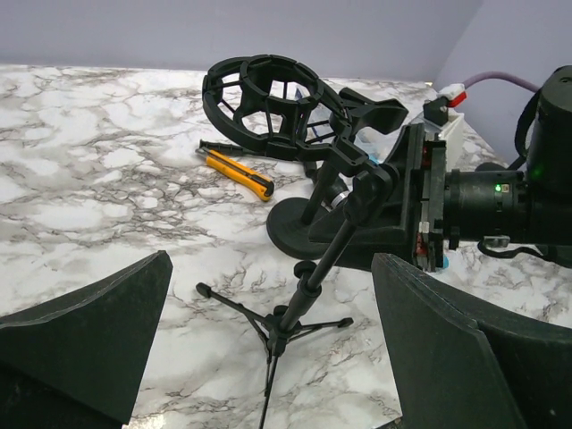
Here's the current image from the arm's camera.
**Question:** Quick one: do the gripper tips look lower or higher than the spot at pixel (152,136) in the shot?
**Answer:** Lower.

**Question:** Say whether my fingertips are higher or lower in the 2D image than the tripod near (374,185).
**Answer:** Lower.

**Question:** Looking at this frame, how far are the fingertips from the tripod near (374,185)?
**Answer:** ~7.9cm.

